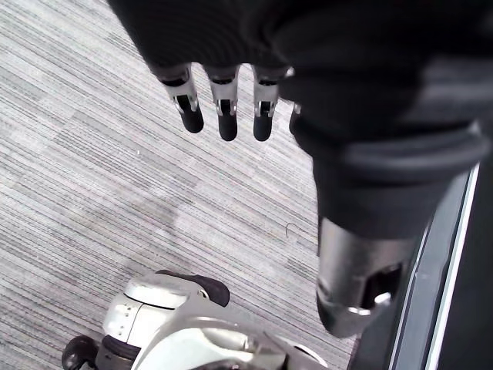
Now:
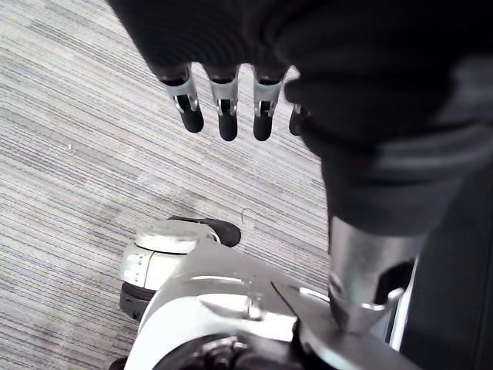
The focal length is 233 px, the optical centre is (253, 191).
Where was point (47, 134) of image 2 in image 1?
[118, 139]
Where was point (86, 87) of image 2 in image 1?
[156, 99]
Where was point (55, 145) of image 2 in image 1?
[124, 149]
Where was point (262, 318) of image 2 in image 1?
moved
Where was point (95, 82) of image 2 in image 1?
[164, 96]
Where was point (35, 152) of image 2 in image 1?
[106, 154]
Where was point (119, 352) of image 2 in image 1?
hidden
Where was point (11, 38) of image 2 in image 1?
[90, 46]
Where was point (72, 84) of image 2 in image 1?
[144, 95]
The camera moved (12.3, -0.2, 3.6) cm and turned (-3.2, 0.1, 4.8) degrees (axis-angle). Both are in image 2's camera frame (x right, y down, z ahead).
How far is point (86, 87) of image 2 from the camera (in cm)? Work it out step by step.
In image 1: (156, 99)
Lens distortion: small
Corrected for the turn = (156, 99) rotated by (3.2, -0.1, -4.8) degrees = (145, 92)
Parallax in x = 145 - 86 = 59 px
Pixels from centre = 145 - 253 = -108 px
Depth = (focal length × move right - pixels from centre × move ahead) / parallax = (233 × 12.3 - (-108) × 3.6) / 59 = (2865.9 - (-388.8)) / 59 = 3254.7 / 59 = 55.2 cm
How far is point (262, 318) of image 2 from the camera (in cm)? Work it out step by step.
In image 1: it moved, so can't triangulate
Depth by eye ≈ 9.8 cm
